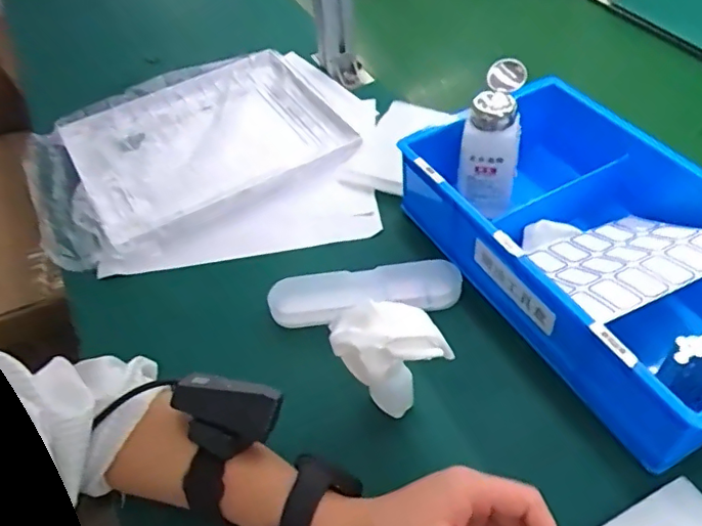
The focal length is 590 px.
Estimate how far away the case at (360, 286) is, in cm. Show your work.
Endpoints: (268, 306), (462, 281)
Actual span ≈ 18.5 cm
Apparent span = √((462 - 268)² + (306 - 281)²) = 196 px
Depth = focal length × actual span / apparent span = 590 × 18.5 / 196 = 55.7 cm
